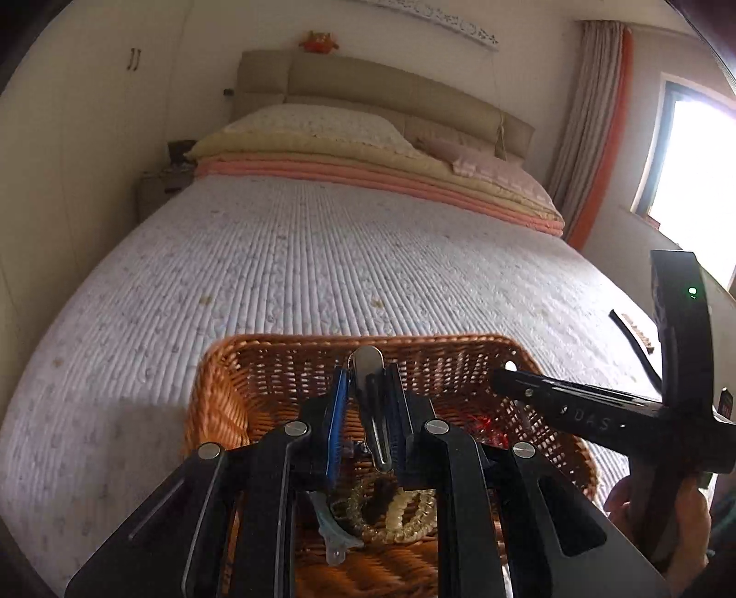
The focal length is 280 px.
measured depth of the spot at pixel (341, 494)	14 centimeters
more distant of the spot at pixel (295, 144) / the spot at pixel (529, 135)	The spot at pixel (529, 135)
depth at the spot at pixel (188, 299)	30 centimeters
camera depth of the spot at pixel (438, 384)	25 centimeters
depth at the spot at pixel (557, 171)	168 centimeters
the spot at pixel (500, 433) depth value	23 centimeters
